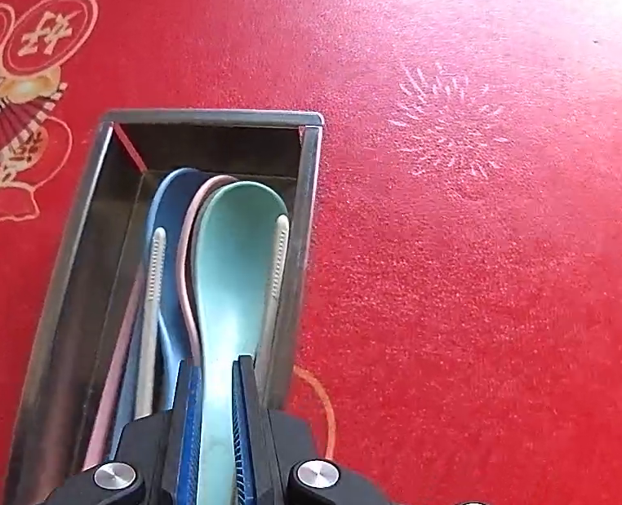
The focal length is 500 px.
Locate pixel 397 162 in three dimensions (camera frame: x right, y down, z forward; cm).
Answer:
(4.1, -4.2, 23.3)

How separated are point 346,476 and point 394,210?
0.158 metres

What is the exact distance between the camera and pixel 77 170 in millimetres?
240

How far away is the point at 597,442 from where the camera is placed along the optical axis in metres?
0.182

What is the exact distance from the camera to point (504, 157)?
0.232 meters

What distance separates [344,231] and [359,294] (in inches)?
1.14

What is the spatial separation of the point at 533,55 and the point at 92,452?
0.300 m

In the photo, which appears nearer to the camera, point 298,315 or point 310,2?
point 298,315

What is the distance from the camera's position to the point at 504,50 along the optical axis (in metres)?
0.258

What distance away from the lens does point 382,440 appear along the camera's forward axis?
0.618 ft

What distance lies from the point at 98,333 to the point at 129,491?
5.46 inches

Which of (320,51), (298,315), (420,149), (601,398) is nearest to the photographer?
(298,315)

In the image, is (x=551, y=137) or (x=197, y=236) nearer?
(x=197, y=236)

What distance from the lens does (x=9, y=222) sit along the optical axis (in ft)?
0.756

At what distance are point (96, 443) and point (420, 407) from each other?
129mm

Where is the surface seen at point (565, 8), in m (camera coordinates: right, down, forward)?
(0.173, -0.155, 0.272)

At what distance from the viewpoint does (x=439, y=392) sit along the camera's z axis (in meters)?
0.194

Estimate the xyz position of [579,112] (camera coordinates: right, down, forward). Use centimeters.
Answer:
(15.0, -7.5, 24.2)

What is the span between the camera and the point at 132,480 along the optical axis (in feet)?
0.236

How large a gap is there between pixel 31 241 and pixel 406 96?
204mm

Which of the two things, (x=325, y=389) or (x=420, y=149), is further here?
(x=420, y=149)

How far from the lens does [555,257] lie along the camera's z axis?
213 mm

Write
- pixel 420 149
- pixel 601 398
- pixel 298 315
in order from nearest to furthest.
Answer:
pixel 298 315
pixel 601 398
pixel 420 149
